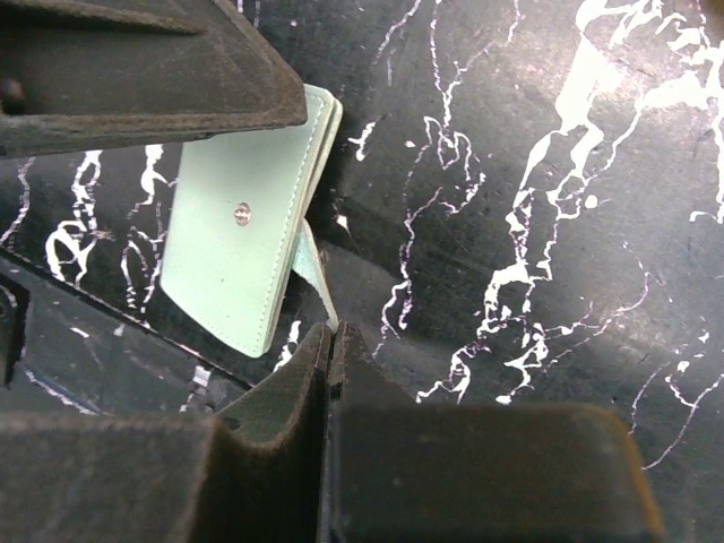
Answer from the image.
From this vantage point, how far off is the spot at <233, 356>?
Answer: 0.245m, roughly.
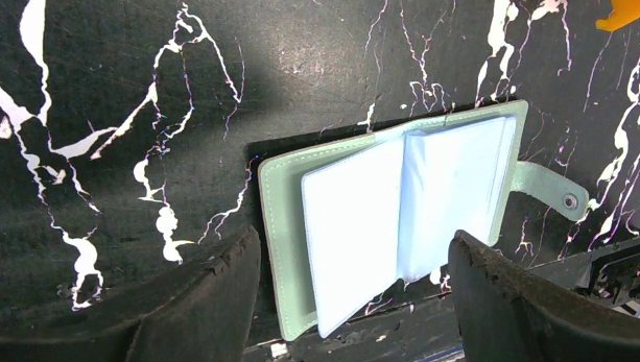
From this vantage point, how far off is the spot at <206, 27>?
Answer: 0.169m, roughly.
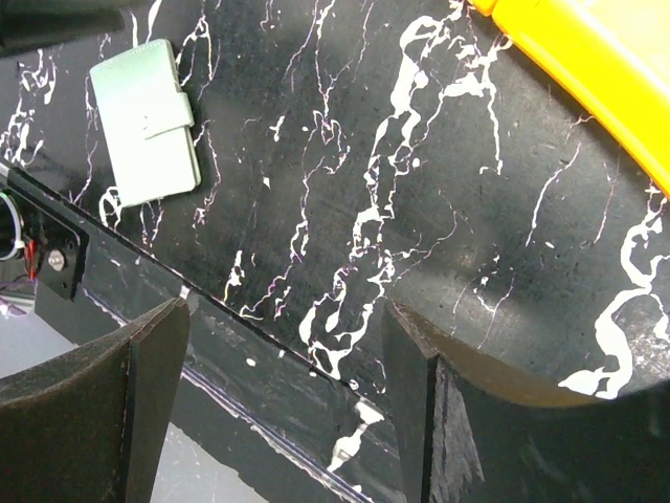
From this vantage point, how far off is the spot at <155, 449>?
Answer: 0.113m, roughly.
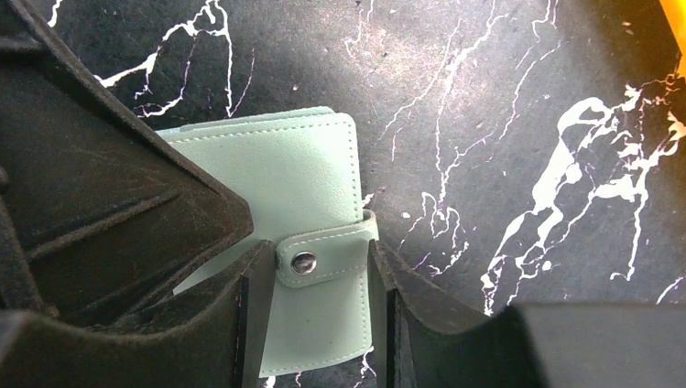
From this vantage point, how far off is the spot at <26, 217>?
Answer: 0.080m, roughly.
